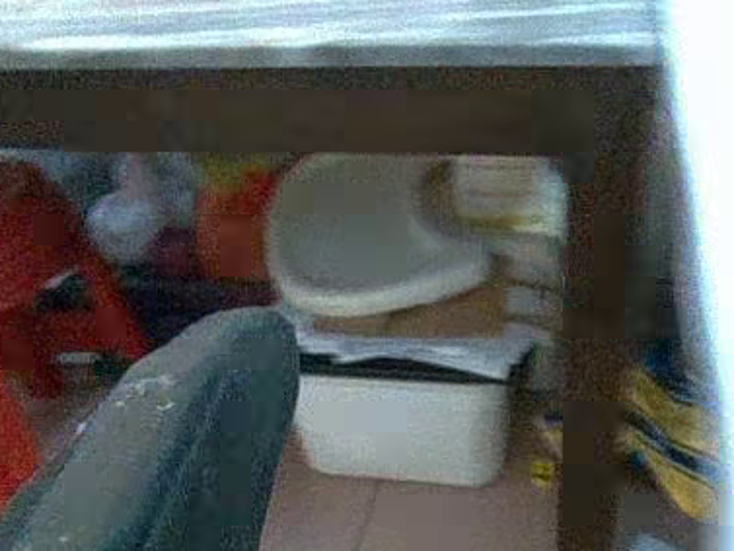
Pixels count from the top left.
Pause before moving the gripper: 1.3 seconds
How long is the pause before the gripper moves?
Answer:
The pause is 1.3 seconds.
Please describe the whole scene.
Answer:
The blurry view looks under a table with a pale top and a dark brown frame. Beneath and behind it are a white container, a rounded white object, red plastic items and other clutter on a tiled floor. A bent knee in dark grey-green fabric with pale specks is in the foreground.
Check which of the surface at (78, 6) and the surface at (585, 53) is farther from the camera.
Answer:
the surface at (78, 6)
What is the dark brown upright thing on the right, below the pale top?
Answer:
A table leg
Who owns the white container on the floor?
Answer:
Can't tell from the photo.
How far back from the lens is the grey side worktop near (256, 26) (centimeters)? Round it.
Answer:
about 60cm
